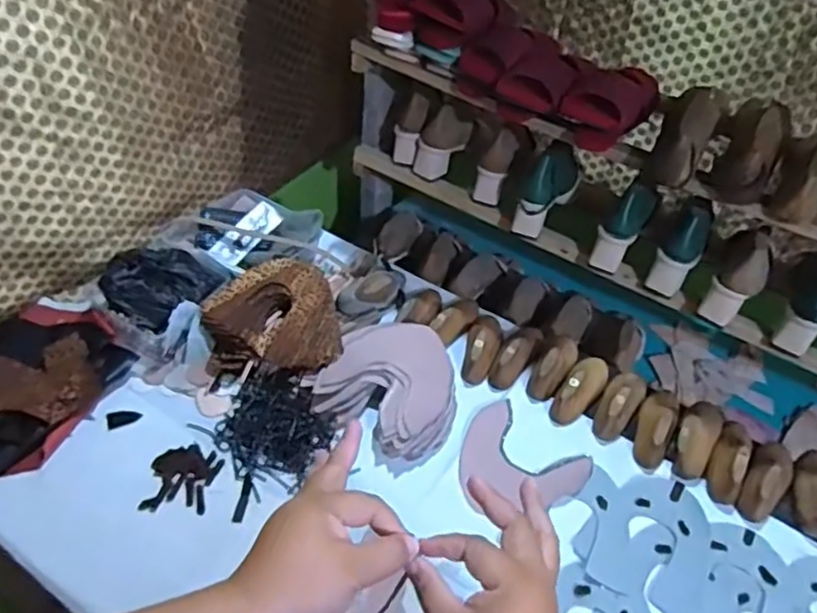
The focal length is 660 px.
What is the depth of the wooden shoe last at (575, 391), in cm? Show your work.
Edges: (602, 359), (555, 423)
True span ≈ 11.5 cm
Span in the image = √((602 - 555)² + (423 - 359)²) = 79 px
Depth = focal length · true span / span in the image = 660 · 11.5 / 79 = 96.1 cm
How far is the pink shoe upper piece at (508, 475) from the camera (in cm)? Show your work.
Edges: (469, 423), (575, 496)
True span ≈ 17.2 cm
Span in the image = √((575 - 469)² + (496 - 423)²) = 129 px
Depth = focal length · true span / span in the image = 660 · 17.2 / 129 = 88.0 cm
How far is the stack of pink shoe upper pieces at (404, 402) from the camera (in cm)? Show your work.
Edges: (303, 384), (454, 384)
True span ≈ 21.2 cm
Span in the image = 454 - 303 = 151 px
Depth = focal length · true span / span in the image = 660 · 21.2 / 151 = 92.7 cm
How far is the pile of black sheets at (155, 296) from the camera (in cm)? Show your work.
Edges: (120, 252), (199, 303)
True span ≈ 13.8 cm
Span in the image = √((199 - 120)² + (303 - 252)²) = 94 px
Depth = focal length · true span / span in the image = 660 · 13.8 / 94 = 96.9 cm
